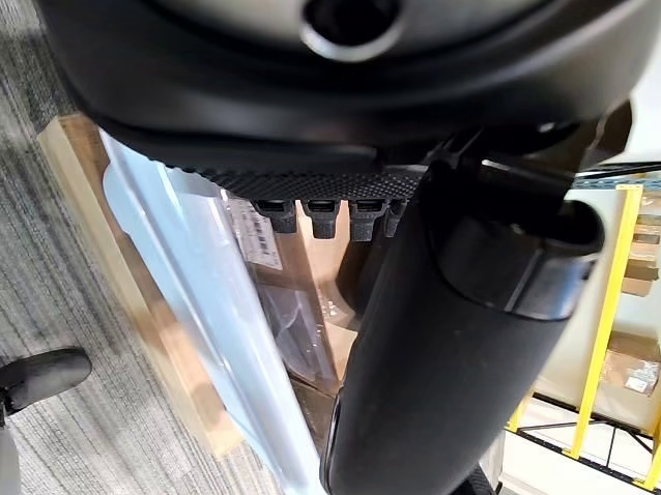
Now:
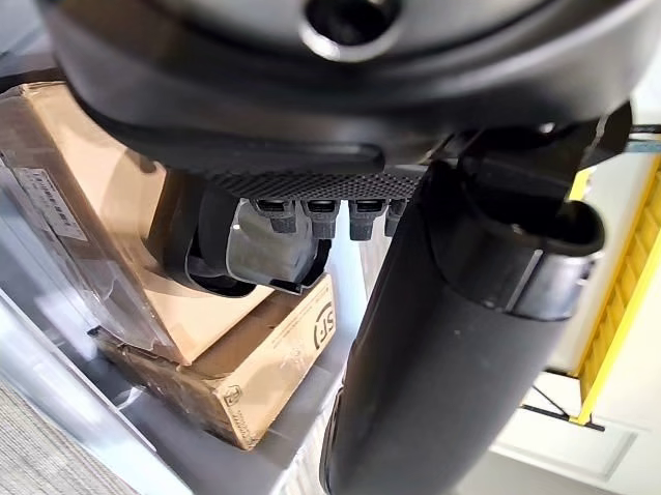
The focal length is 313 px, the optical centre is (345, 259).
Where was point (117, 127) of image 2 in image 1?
on the gripper
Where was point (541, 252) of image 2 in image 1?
on the gripper
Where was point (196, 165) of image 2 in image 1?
on the gripper
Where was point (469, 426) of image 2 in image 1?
on the gripper
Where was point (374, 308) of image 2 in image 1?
on the gripper
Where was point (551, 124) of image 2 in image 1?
on the gripper
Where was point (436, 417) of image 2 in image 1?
on the gripper
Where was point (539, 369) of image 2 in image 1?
on the gripper
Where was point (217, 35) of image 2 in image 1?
on the gripper
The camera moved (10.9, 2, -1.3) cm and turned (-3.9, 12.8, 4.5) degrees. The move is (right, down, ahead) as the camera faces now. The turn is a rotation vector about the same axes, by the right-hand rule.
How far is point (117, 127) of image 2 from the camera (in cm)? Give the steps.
In image 1: it moves with the camera, so can't triangulate
Estimated depth ≈ 5.7 cm
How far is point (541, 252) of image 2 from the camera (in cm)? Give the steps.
In image 1: it moves with the camera, so can't triangulate
Estimated depth ≈ 4.9 cm
